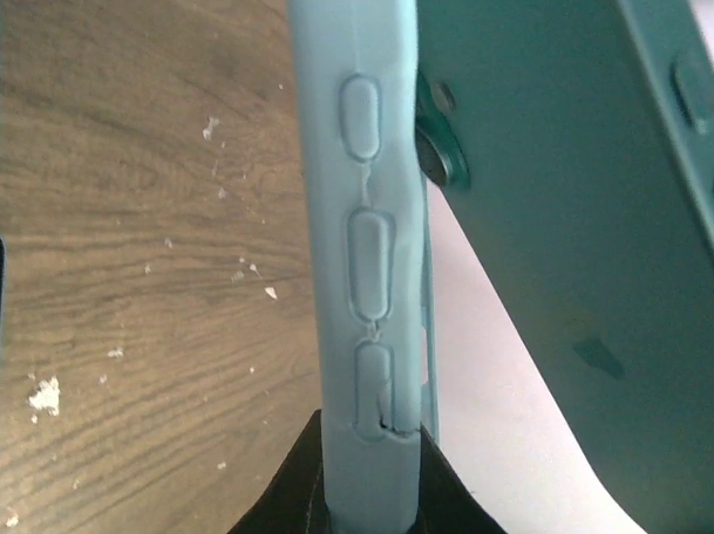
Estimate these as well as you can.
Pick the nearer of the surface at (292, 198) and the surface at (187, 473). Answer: The surface at (187, 473)
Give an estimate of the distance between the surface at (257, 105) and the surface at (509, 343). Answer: ~0.593 m
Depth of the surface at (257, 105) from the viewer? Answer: ~0.378 m
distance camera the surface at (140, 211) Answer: ~0.277 m
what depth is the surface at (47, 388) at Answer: ~0.231 m
